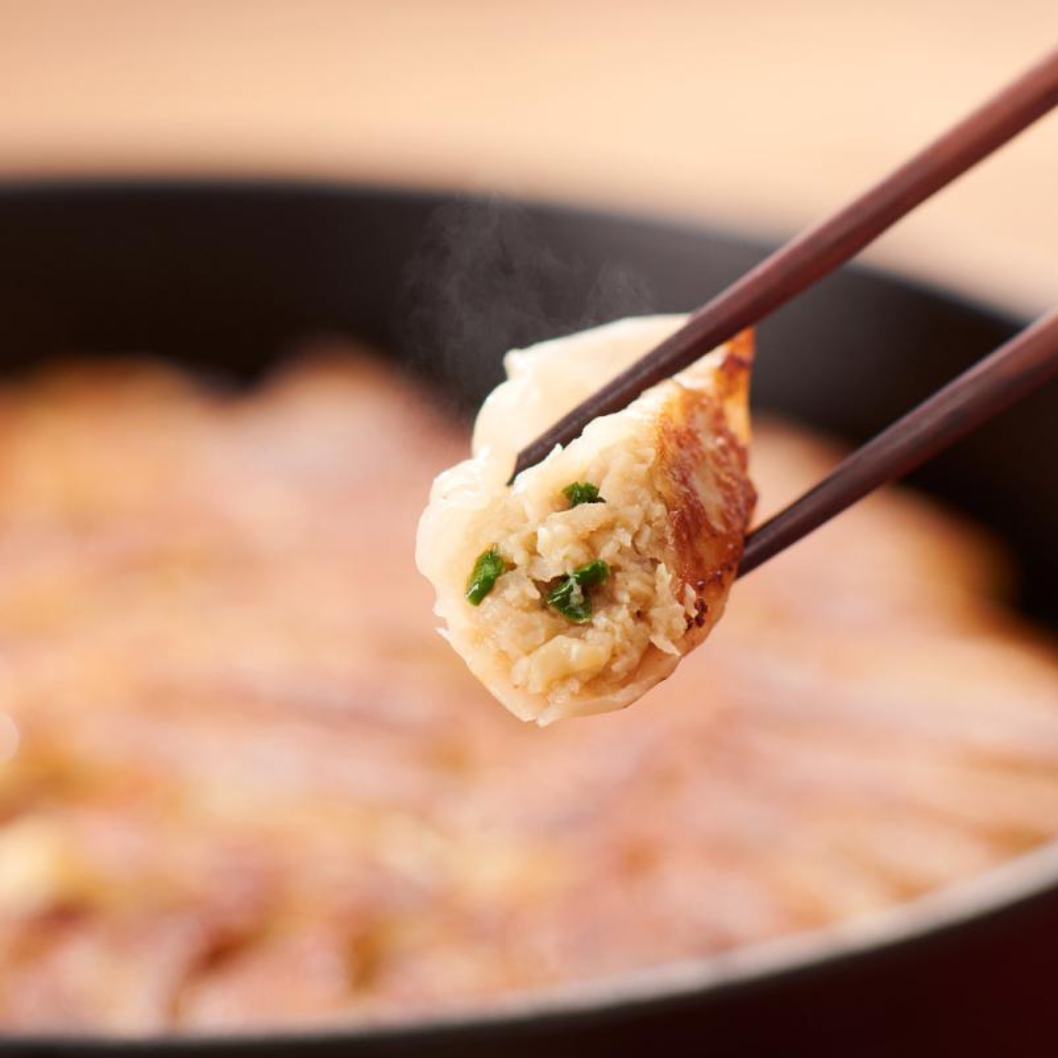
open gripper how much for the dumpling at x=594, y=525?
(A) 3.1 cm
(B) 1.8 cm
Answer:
A
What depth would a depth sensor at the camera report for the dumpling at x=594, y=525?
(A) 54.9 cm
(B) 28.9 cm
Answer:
B
